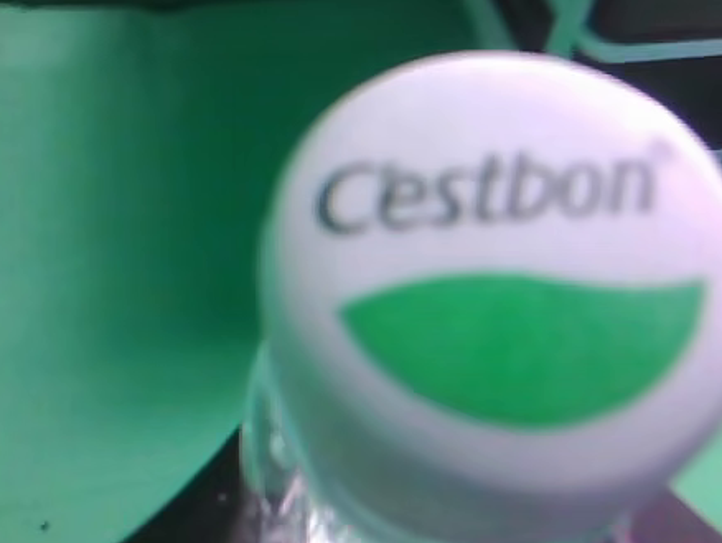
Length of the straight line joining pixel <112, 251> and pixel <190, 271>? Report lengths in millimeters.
47 millimetres

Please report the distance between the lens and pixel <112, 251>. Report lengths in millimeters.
475 millimetres

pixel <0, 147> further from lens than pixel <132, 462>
yes

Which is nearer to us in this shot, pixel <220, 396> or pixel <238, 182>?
pixel <220, 396>

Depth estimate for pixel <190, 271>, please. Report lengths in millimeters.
468 millimetres

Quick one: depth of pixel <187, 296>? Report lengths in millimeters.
458 millimetres

